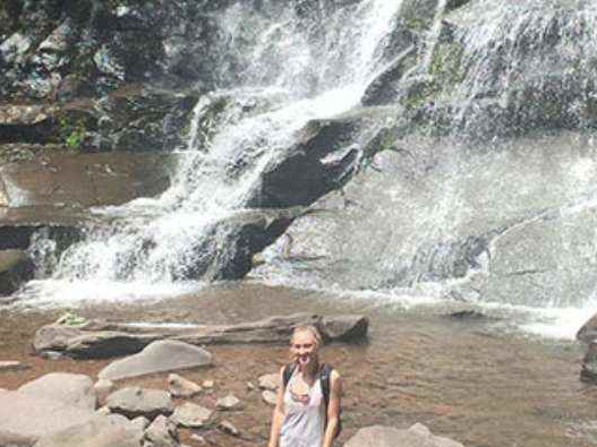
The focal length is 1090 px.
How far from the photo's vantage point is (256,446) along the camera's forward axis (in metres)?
10.0

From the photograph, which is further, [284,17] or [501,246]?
[284,17]

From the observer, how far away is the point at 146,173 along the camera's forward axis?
72.1ft

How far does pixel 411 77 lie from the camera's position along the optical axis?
21035 mm

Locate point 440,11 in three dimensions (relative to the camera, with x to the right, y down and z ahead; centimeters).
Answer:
(293, -438, 2246)

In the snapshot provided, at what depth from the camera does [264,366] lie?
41.8 ft

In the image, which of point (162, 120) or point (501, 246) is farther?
point (162, 120)

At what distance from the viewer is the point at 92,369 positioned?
1284 cm

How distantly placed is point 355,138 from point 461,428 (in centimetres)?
1067

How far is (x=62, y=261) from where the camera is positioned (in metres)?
18.8

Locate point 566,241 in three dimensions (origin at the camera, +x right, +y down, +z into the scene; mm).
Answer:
(4051, 266, 16107)

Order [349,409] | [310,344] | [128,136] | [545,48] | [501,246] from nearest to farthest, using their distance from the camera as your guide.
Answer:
[310,344] < [349,409] < [501,246] < [545,48] < [128,136]

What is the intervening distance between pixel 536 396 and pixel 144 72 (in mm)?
16377

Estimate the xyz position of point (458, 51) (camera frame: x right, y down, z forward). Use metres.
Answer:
(3.05, -3.30, 20.72)

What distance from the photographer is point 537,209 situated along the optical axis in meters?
17.3

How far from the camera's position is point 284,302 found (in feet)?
53.7

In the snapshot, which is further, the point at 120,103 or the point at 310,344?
the point at 120,103

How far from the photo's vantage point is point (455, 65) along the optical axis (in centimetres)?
2057

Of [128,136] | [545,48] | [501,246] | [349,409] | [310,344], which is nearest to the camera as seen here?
[310,344]

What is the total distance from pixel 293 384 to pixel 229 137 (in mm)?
16048

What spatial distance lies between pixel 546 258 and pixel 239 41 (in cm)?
1221

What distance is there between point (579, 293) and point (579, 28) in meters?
6.40

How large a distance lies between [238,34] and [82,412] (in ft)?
57.2
